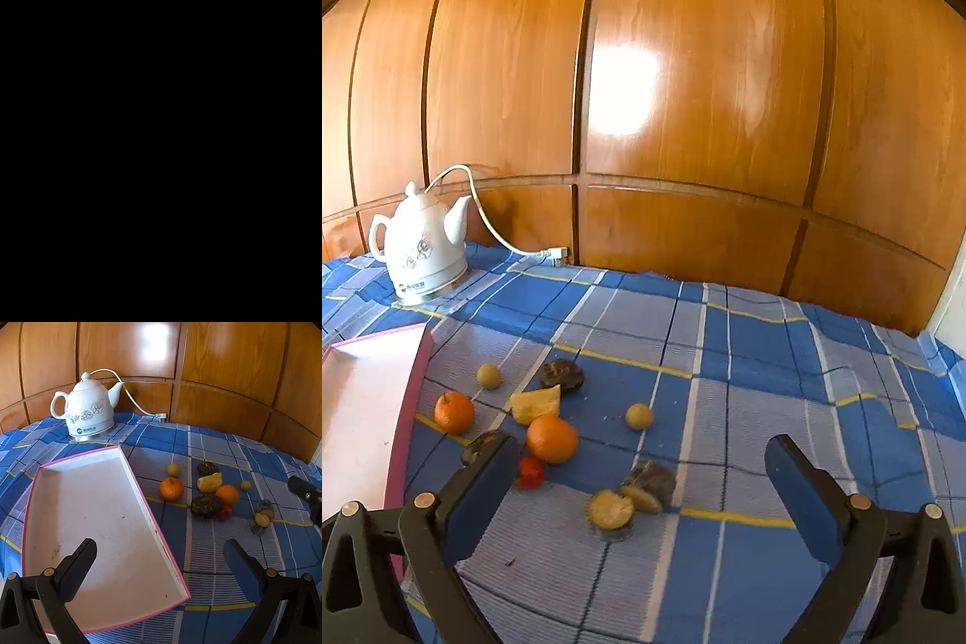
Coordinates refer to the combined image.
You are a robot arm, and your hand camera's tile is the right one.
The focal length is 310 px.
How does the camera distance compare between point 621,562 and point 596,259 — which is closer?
point 621,562

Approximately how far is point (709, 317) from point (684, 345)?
0.266 feet

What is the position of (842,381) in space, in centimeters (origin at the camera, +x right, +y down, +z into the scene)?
(24.7, 6.9, 31.6)

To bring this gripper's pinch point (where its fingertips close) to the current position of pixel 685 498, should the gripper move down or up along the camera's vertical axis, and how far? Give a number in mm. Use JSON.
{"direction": "down", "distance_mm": 92}

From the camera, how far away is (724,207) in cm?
46.5

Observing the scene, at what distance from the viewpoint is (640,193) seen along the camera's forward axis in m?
0.48

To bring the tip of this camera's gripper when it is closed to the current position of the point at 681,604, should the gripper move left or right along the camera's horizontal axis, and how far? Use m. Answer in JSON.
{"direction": "right", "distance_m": 0.025}

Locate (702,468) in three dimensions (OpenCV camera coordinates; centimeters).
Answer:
(5.0, 12.4, 23.5)

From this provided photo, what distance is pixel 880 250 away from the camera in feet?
1.40

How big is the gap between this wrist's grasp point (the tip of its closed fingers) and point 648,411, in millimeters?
143

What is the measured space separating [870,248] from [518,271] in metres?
0.64

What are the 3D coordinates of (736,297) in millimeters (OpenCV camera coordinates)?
(152, -42, 484)

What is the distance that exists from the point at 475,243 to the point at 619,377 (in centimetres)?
48.9

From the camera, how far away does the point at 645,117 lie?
40.4 cm

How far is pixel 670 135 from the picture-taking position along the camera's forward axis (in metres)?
0.41

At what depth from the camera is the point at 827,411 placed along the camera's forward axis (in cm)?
29.5

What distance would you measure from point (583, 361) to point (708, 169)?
34.7 centimetres

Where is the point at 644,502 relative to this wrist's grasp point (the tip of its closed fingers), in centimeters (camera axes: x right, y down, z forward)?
(0.0, 7.7, 5.8)

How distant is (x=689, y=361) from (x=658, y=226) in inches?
10.27

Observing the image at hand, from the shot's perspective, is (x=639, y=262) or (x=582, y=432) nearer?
(x=582, y=432)

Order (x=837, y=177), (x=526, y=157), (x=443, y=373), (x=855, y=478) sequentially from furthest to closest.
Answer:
(x=526, y=157) → (x=837, y=177) → (x=443, y=373) → (x=855, y=478)

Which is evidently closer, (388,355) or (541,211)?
(388,355)

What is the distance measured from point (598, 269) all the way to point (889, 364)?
20.75 inches

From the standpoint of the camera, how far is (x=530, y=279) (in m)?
0.48

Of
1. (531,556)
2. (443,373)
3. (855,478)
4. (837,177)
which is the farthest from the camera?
(837,177)

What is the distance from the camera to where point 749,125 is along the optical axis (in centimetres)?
38.0

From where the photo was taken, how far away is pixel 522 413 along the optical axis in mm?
246
